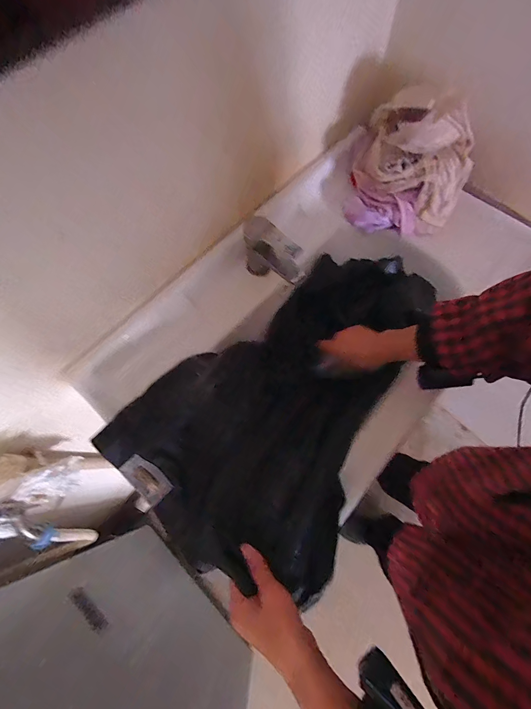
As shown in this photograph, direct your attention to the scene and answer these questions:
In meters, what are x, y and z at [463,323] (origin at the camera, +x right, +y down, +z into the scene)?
(0.223, -0.035, 0.345)

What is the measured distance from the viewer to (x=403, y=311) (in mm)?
582

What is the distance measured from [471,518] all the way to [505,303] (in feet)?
0.846

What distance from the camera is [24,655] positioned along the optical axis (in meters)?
0.427

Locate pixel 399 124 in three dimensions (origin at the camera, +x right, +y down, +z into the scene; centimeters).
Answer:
(23.4, -40.2, 53.4)

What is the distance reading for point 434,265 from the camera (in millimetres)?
619

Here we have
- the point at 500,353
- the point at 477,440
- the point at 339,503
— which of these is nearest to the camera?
the point at 500,353

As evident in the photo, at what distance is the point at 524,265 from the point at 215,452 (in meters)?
0.656

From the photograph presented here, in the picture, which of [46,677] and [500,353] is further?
[46,677]

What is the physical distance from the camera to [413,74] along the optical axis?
63.2 centimetres

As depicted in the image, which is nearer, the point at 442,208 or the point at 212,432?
the point at 212,432

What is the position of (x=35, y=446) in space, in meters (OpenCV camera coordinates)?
(-0.383, 0.153, 0.509)

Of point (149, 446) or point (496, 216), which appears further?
point (496, 216)

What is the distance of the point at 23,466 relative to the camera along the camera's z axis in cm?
46.3

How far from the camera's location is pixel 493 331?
0.315 m

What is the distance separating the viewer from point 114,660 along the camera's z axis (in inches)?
20.91

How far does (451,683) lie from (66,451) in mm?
633

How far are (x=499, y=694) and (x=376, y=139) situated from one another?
0.754 m

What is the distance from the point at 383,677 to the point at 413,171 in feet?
2.290

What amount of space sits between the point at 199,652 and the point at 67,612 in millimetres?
325

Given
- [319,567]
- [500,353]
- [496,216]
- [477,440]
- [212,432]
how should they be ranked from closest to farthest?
[500,353], [319,567], [212,432], [496,216], [477,440]

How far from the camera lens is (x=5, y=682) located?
0.384 m

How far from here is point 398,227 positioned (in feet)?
1.996
